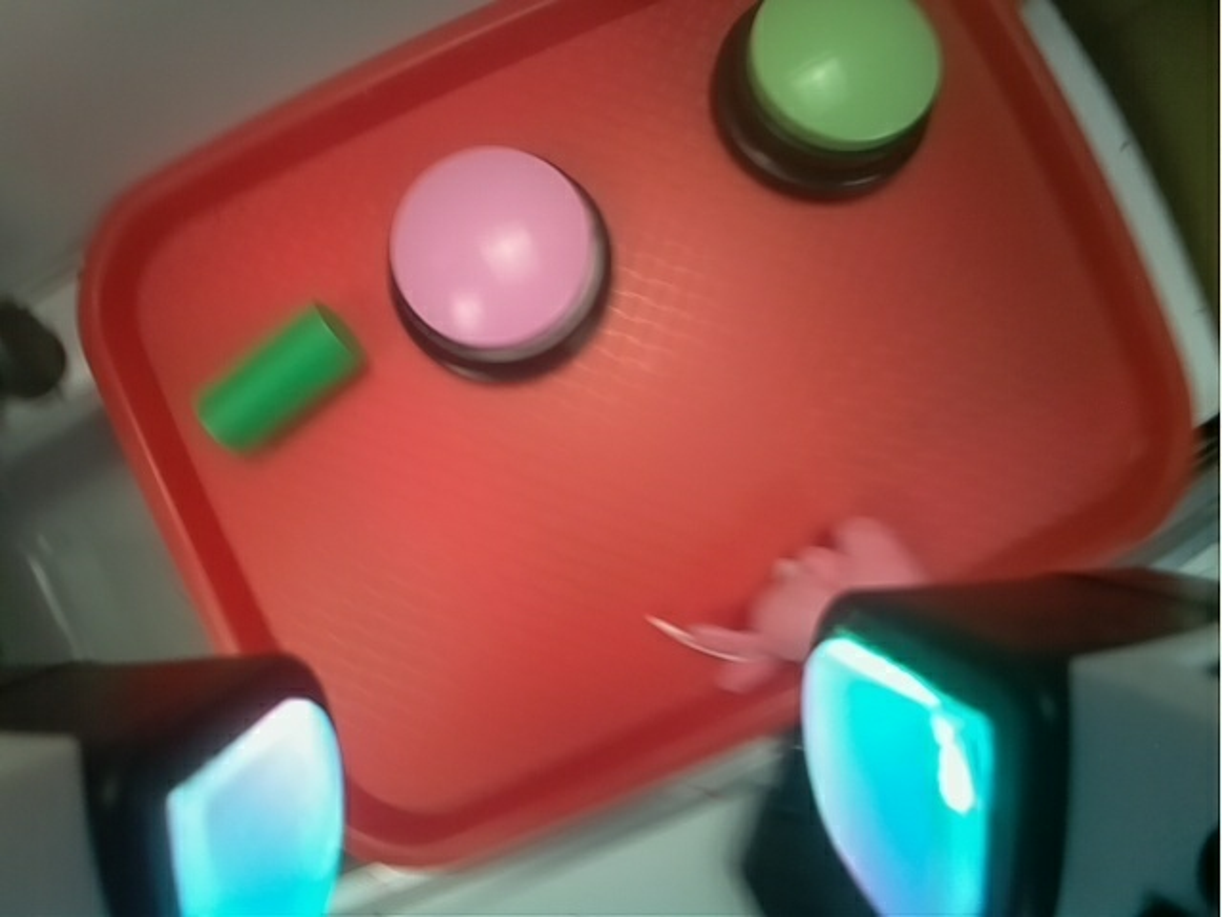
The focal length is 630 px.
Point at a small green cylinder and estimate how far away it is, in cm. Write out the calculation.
Pixel: (279, 379)
Endpoints: (212, 436), (346, 328)
Apparent size = √((346 - 212)² + (436 - 328)²) = 172 px
Physical size ≈ 6.7 cm
Depth = focal length × physical size / apparent size = 630 × 6.7 / 172 = 24.5 cm
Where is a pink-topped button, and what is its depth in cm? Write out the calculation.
Pixel: (497, 258)
Endpoints: (418, 177), (572, 331)
Apparent size = √((572 - 418)² + (331 - 177)²) = 218 px
Physical size ≈ 7.5 cm
Depth = focal length × physical size / apparent size = 630 × 7.5 / 218 = 21.7 cm
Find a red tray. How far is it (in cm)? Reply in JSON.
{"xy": [631, 478], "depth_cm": 25.6}
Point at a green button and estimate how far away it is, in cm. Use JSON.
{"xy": [835, 86], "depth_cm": 21.4}
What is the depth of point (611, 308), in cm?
25.5
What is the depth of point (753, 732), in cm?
24.9
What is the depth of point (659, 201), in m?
0.254
